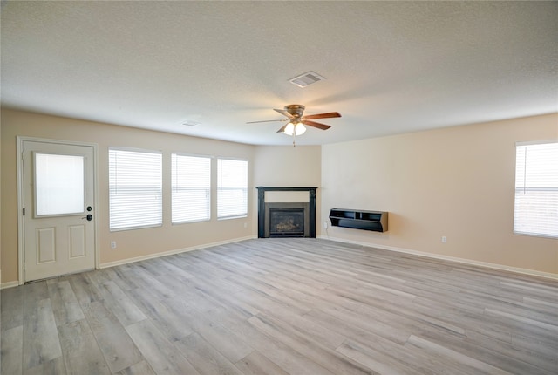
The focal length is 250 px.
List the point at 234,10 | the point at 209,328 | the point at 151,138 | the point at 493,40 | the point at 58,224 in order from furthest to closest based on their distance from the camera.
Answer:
the point at 151,138, the point at 58,224, the point at 209,328, the point at 493,40, the point at 234,10

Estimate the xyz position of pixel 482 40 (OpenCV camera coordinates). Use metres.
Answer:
(1.55, -1.12, 1.87)

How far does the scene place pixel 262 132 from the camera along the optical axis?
16.6 ft

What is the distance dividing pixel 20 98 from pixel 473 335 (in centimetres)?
577

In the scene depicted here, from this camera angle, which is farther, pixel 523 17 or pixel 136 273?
pixel 136 273

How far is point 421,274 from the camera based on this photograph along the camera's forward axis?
13.1 feet

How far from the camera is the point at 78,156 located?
4.16 meters

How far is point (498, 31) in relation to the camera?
1.77 m

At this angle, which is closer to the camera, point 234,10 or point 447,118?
point 234,10

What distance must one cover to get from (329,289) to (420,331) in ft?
4.01

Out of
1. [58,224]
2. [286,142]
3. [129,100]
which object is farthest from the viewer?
[286,142]

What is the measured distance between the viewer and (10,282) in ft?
11.7

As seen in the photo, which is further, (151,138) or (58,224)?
(151,138)

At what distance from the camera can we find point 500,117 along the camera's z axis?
3986 millimetres

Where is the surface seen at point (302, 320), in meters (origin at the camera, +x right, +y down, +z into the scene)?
(0.26, 1.43, 2.65)

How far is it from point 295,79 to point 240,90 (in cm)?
69

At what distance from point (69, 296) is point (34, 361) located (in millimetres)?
1390

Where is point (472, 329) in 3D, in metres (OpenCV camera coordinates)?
(1.94, 1.42, 2.47)

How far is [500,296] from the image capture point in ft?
10.5

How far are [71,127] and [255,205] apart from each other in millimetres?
4161

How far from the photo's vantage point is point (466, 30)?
1.75 metres

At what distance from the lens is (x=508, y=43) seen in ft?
6.25

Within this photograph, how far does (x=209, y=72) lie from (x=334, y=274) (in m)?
3.38
